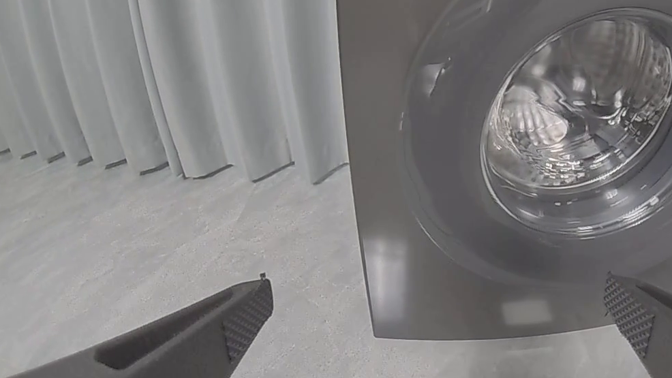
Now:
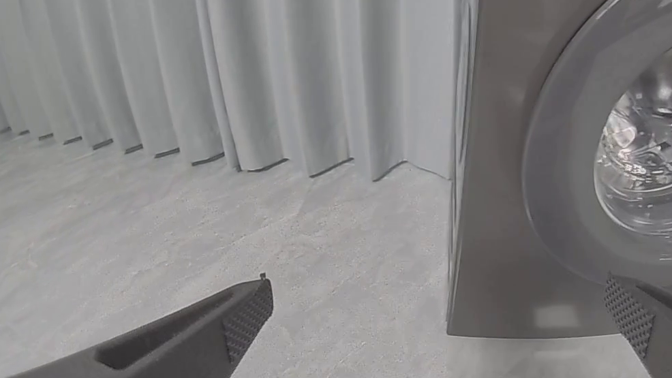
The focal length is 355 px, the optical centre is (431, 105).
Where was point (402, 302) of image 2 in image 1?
[333, 305]
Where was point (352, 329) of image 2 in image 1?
[282, 333]
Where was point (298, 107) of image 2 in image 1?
[234, 112]
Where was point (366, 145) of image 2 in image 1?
[302, 148]
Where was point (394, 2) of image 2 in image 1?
[321, 3]
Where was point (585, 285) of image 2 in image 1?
[503, 286]
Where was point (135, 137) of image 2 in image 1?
[85, 149]
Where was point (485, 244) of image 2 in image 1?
[386, 246]
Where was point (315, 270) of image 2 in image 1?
[250, 275]
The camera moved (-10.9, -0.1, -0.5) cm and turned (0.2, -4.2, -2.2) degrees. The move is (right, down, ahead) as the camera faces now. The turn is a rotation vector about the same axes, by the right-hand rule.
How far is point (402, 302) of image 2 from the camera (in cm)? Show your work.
Match in image 1: (333, 305)
Lens distortion: too large to triangulate
Depth by eye ≈ 67.3 cm
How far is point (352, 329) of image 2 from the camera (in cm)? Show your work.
Match in image 1: (282, 333)
Lens distortion: too large to triangulate
Depth by eye ≈ 60.9 cm
